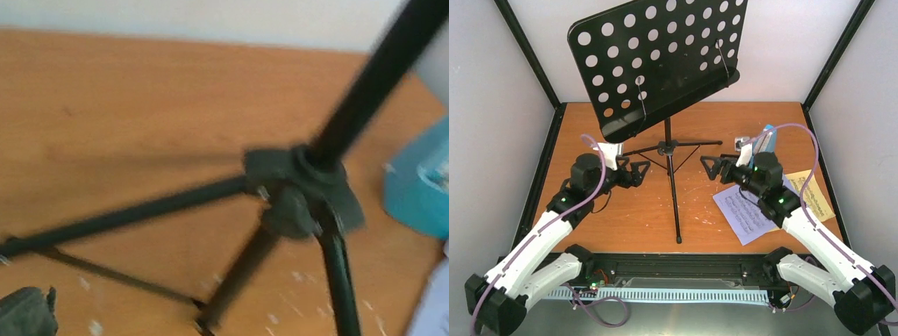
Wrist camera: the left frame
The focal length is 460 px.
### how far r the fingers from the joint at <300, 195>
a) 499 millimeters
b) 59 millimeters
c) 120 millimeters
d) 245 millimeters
c) 120 millimeters

